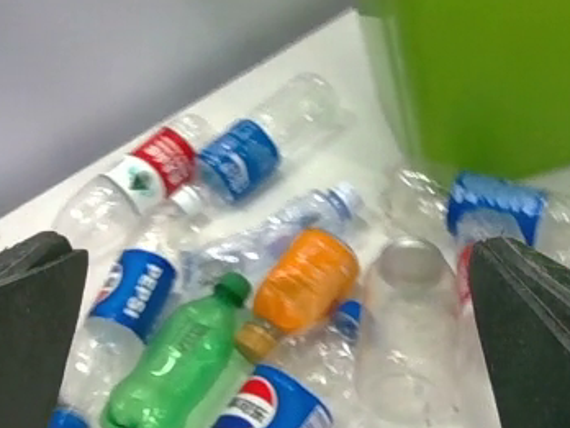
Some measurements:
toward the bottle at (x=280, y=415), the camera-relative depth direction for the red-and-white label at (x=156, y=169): closer
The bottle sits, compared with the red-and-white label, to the right in the photo.
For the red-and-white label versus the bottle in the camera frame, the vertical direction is up.
